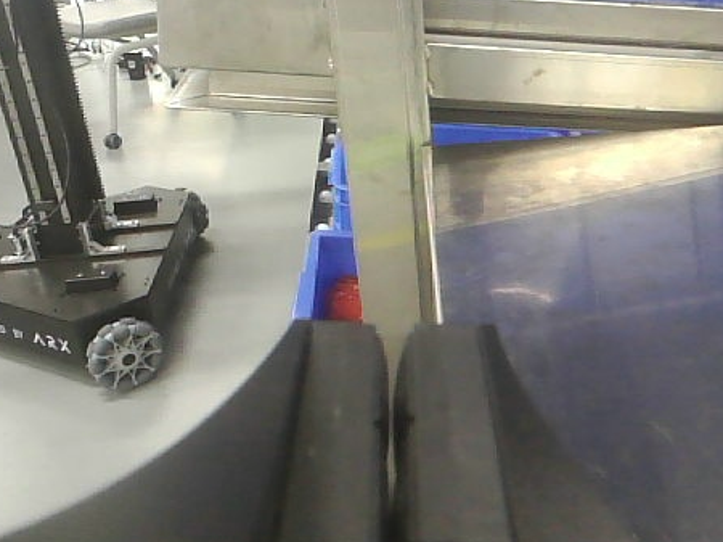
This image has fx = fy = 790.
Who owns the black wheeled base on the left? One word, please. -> Unknown
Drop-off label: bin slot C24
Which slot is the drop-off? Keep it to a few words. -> Slot C24
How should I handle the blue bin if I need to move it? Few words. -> Grip the rim, keep it level.
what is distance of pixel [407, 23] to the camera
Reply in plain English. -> Seen from the camera, pixel [407, 23] lies at a depth of 51.8 cm.
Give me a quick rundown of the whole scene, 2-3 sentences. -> A dark two-fingered gripper points at a metal frame with a vertical post in the middle. Blue bins sit behind the post, one with something red inside, and a shiny bluish panel fills the right side. On the left, a black mobile base with roller wheels stands on a grey floor.
